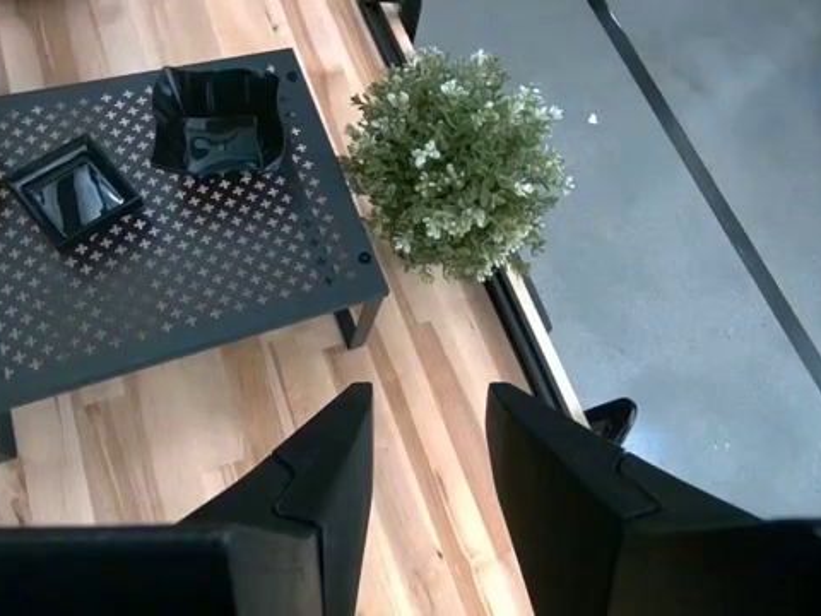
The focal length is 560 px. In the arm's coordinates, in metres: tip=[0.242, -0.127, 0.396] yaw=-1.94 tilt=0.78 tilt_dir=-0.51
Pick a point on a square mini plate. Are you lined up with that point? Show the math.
Square mini plate: pixel (72, 190)
Spot straight below the gripper: (332, 517)
Error right in the image: about -0.192 m
Error up in the image: about 0.192 m
Image right, in the arm's axes = (cos(yaw), sin(yaw)) = (cos(-1.94), sin(-1.94)) = (-0.361, -0.933)
Image up, in the arm's axes = (-sin(yaw), cos(yaw)) = (0.933, -0.361)
Move = error right * image right + error up * image up = -0.192 * (-0.361, -0.933) + 0.192 * (0.933, -0.361) = (0.248, 0.110) m
Goal = tip + move = (0.242, -0.127) + (0.248, 0.110) = (0.490, -0.017) m
Length of the move = sqrt(0.248^2 + 0.110^2) = 0.271 m
Lined up (within 0.02 m)? 0.271 >= 0.02, so no
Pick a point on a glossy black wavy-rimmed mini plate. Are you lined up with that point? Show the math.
Glossy black wavy-rimmed mini plate: pixel (216, 108)
Spot straight below the gripper: (332, 517)
Error right in the image: about -0.109 m
Error up in the image: about 0.275 m
Image right, in the arm's axes = (cos(yaw), sin(yaw)) = (cos(-1.94), sin(-1.94)) = (-0.361, -0.933)
Image up, in the arm's axes = (-sin(yaw), cos(yaw)) = (0.933, -0.361)
Move = error right * image right + error up * image up = -0.109 * (-0.361, -0.933) + 0.275 * (0.933, -0.361) = (0.296, 0.002) m
Goal = tip + move = (0.242, -0.127) + (0.296, 0.002) = (0.538, -0.125) m
Length of the move = sqrt(0.296^2 + 0.002^2) = 0.296 m
Lined up (within 0.02 m)? 0.296 >= 0.02, so no
